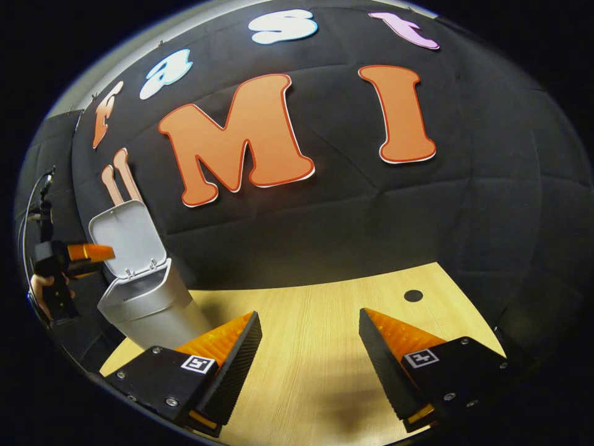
### The wooden table at (314, 372) or the spot at (311, 228): which one is farther away from the camera? Return JSON.
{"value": "spot at (311, 228)"}

### The spot at (417, 356) and the spot at (299, 356): which is further from the camera? Return JSON.
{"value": "spot at (299, 356)"}

### which is deeper the spot at (279, 316) or the spot at (284, 137)
Return JSON.
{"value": "spot at (279, 316)"}

### Need the camera-distance difference: the spot at (156, 254) minus the spot at (416, 100). In cm, please. Return JSON.
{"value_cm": 11.6}

